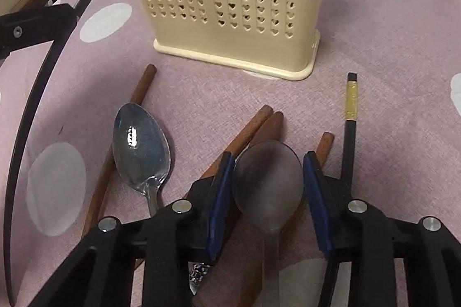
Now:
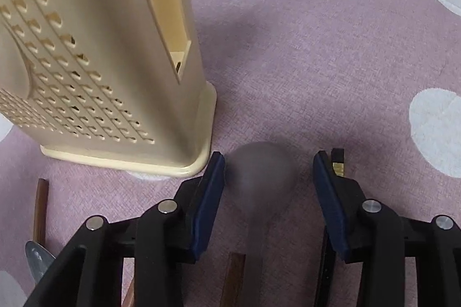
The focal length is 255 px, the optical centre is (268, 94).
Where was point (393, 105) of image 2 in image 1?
[440, 74]
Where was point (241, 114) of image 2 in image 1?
[336, 52]
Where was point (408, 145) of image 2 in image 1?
[449, 101]
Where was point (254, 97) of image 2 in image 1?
[347, 44]
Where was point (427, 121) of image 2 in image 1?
out of view
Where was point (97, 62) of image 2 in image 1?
out of view
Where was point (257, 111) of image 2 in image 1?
[348, 52]
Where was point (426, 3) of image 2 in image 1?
out of view
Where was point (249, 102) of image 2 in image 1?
[343, 46]
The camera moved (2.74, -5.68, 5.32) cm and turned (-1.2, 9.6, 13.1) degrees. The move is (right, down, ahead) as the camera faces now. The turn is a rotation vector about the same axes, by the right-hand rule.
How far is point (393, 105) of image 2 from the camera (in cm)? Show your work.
Same point in image 1: (440, 74)
Lens distortion: too large to triangulate
Depth ~ 14.8 cm
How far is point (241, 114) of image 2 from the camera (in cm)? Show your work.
Same point in image 1: (336, 52)
Lens distortion: small
Corrected for the turn = (336, 52) rotated by (1.2, -9.6, -13.1) degrees = (281, 38)
Disparity in y = 38 - 114 = -76 px
Pixels from centre = 38 - 94 = -56 px
Depth = (focal length * move down - pixels from centre * move ahead) / disparity = (255 * (-5.68) - (-56) * 5.32) / (-76) = (-1448.4 - (-297.92)) / (-76) = -1150.48 / (-76) = 15.1 cm
